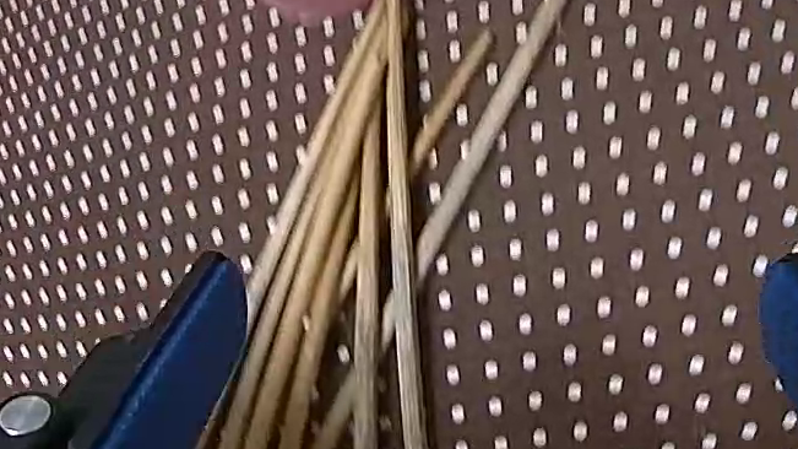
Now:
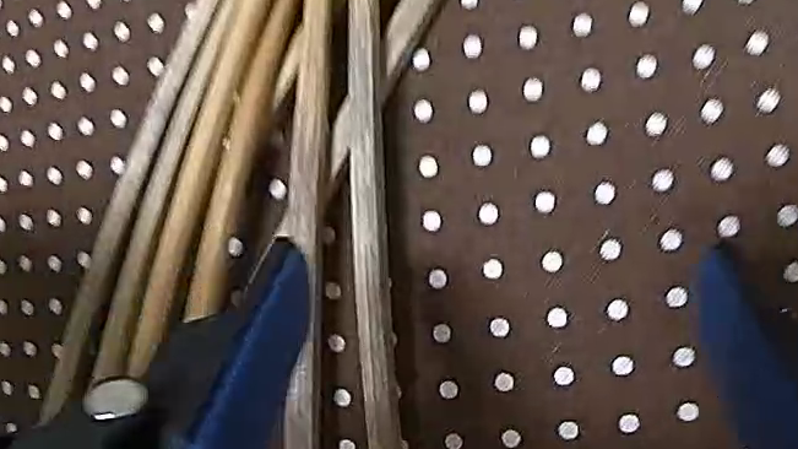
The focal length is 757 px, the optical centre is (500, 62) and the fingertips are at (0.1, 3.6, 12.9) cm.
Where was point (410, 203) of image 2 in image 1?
[437, 364]
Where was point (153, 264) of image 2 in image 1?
[256, 405]
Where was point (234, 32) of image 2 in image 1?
[310, 244]
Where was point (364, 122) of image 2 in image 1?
[405, 308]
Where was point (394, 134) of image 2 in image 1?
[425, 317]
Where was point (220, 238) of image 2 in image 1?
[305, 387]
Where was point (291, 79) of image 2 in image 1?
[351, 277]
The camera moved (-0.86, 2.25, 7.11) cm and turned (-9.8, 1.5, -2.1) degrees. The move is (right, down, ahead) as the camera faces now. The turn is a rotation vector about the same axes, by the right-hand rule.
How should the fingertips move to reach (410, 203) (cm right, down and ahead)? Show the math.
In image 1: (437, 364)
Lens distortion: too large to triangulate
Depth ≈ 15.4 cm
Right of the camera = (x - centre x) * depth / focal length = (410 - 500) * 15.4 / 757 = -1.8 cm
Down from the camera = (y - centre y) * depth / focal length = (203 - 62) * 15.4 / 757 = 2.9 cm
From the fingertips = (right, down, depth) - fingertips = (-1.8, 2.9, 15.4) - (0.1, 3.6, 12.9) = (-1.9, -0.7, 2.5) cm
Between the fingers? no
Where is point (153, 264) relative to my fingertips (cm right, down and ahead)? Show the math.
In image 1: (256, 405)
Lens distortion: large, but it mostly cancels out here
Without the rotation = (256, 405) rotated by (9.8, -1.5, 2.1) degrees = (239, 252)
Parallax in x = 239 - 153 = 86 px
Pixels from centre = 239 - 500 = -261 px
Depth = (focal length * move right - pixels from centre * move ahead) / parallax = (757 * (-0.86) - (-261) * 7.11) / 86 = (-651.02 - (-1855.71)) / 86 = 1204.69 / 86 = 14.0 cm
Right of the camera ≈ -7.1 cm
Down from the camera ≈ 4.2 cm
From the fingertips = (right, down, depth) - fingertips = (-7.1, 4.2, 14.0) - (0.1, 3.6, 12.9) = (-7.2, 0.6, 1.1) cm
Between the fingers? no
